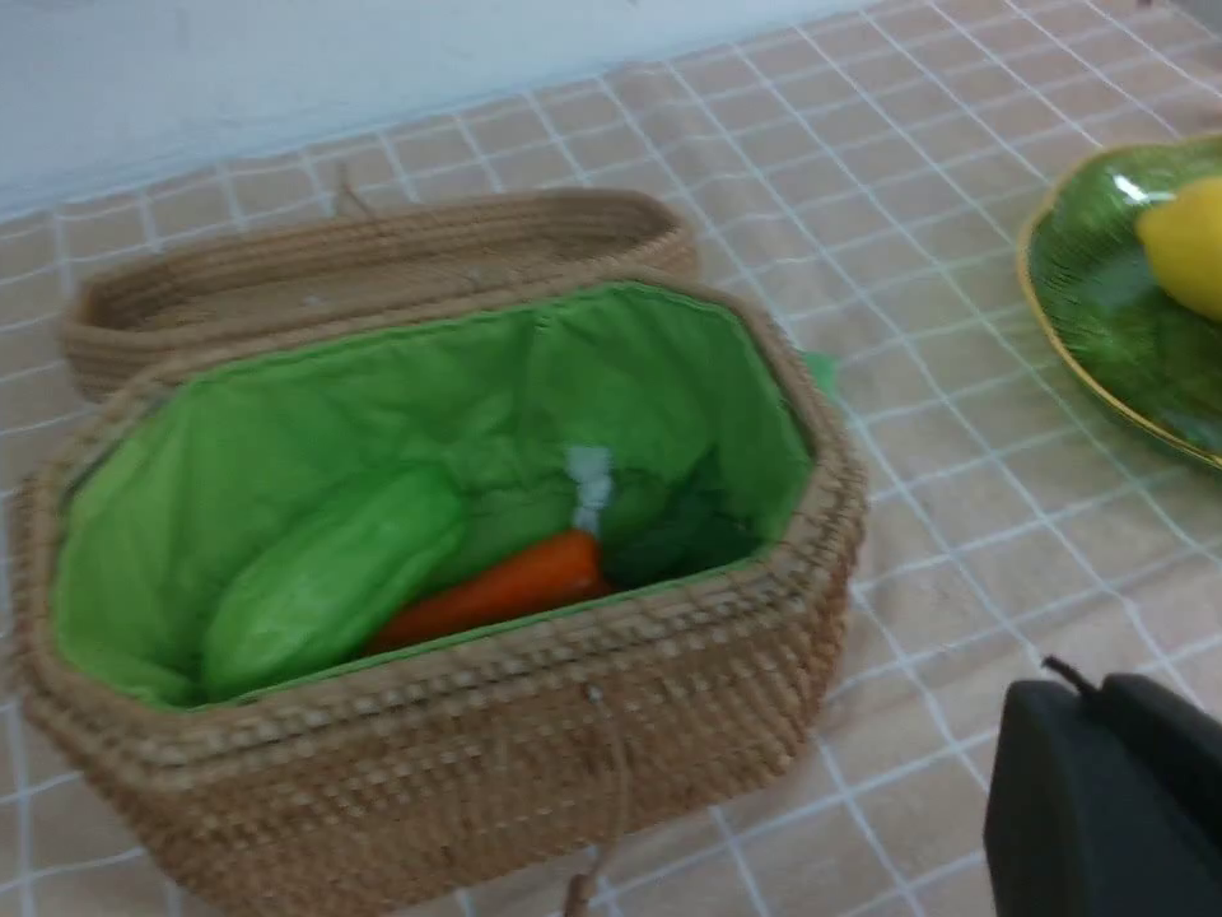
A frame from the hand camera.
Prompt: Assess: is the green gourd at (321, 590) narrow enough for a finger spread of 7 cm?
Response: yes

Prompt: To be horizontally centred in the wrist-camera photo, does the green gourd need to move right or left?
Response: right

